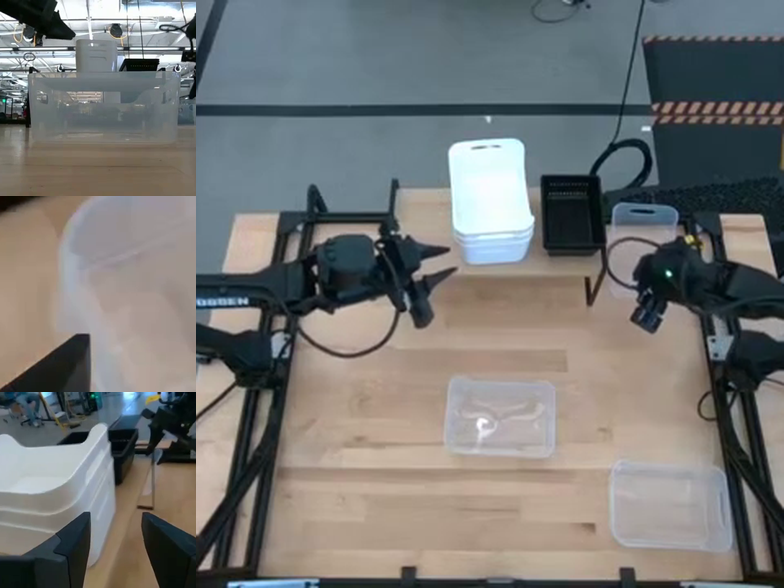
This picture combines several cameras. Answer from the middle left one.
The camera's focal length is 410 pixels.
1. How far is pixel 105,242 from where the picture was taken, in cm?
21.1 cm
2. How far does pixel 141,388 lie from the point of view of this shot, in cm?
20.2 cm
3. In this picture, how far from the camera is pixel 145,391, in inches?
8.0 in
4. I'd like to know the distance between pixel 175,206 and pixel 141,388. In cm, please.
10.4 cm
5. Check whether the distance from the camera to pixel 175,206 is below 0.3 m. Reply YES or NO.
YES
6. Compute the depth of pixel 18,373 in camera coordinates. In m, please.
0.188 m
